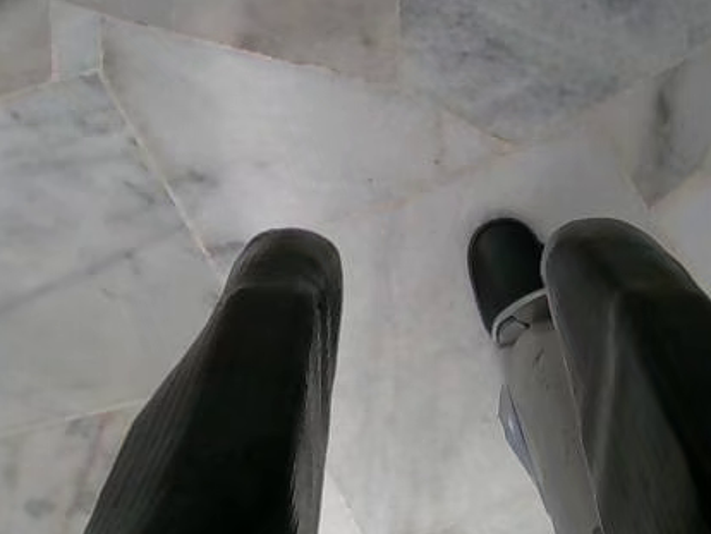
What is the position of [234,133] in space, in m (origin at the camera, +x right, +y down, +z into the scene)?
(-0.110, -0.122, 0.635)

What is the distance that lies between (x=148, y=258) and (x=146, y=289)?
0.099ft

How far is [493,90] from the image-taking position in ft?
1.968

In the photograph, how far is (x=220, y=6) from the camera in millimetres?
611

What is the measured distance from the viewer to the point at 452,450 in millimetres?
671

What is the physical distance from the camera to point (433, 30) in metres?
0.595

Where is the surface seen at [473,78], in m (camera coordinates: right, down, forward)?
(0.104, -0.166, 0.600)

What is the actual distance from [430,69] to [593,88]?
0.145 meters

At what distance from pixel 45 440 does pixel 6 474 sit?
60 mm

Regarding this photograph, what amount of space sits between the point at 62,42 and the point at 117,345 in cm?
28.9

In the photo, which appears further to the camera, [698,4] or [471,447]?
[471,447]

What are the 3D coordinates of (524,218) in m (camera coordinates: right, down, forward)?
(0.153, -0.043, 0.621)

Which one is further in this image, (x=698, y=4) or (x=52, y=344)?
(x=52, y=344)

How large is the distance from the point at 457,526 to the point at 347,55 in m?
0.456

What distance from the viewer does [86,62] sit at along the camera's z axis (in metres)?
0.637

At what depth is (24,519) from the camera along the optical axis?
74.9 centimetres

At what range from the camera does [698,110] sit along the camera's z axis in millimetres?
585

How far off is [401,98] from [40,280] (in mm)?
389

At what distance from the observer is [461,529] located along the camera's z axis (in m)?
0.683

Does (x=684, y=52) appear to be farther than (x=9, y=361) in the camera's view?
No

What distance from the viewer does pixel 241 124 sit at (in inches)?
24.89
